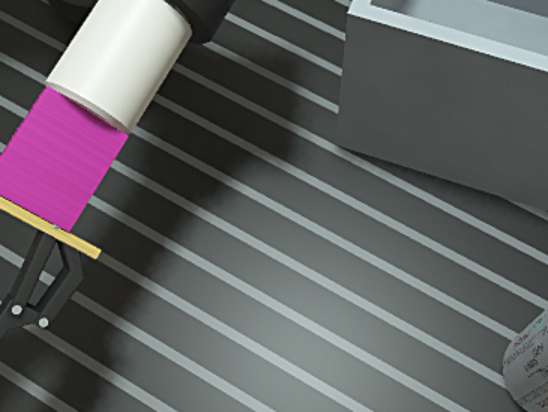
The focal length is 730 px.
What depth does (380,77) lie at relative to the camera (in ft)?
1.637

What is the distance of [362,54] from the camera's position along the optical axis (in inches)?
19.05

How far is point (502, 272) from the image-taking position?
1.828ft

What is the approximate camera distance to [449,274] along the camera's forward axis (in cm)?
55.8

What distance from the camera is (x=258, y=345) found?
1.776 feet

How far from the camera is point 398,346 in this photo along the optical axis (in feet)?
1.762
